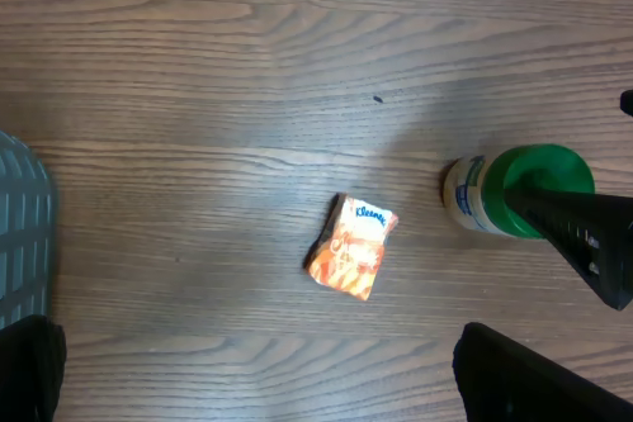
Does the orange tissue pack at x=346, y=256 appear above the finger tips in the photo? yep
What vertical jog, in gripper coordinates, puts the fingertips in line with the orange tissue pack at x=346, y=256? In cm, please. 11.5 cm down
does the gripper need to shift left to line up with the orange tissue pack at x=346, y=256 nope
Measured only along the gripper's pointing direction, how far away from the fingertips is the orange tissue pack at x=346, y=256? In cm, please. 20.0 cm
